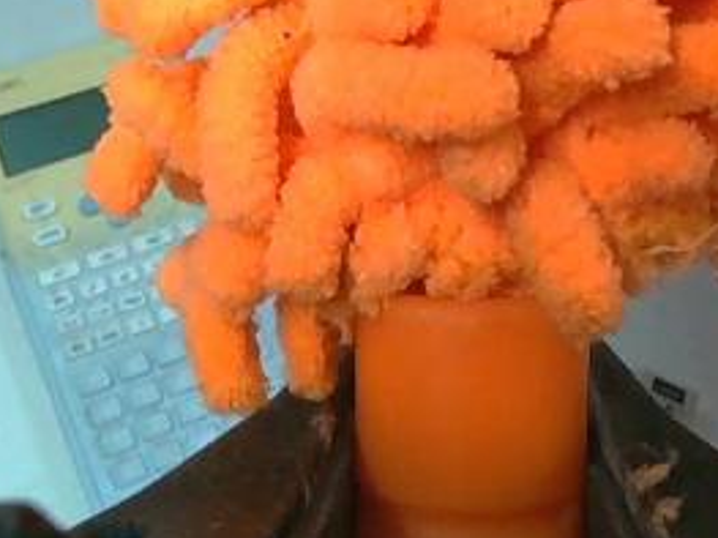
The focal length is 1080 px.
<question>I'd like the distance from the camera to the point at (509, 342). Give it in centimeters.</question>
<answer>Approximately 9.4 centimeters.</answer>
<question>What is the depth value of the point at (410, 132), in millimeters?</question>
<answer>Approximately 85 millimeters.</answer>
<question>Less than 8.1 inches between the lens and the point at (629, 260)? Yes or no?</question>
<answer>Yes.</answer>
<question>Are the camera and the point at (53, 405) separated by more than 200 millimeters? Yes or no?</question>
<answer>Yes.</answer>
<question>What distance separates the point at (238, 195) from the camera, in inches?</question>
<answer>Approximately 3.7 inches.</answer>
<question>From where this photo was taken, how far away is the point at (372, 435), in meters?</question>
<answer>Approximately 0.100 meters.</answer>
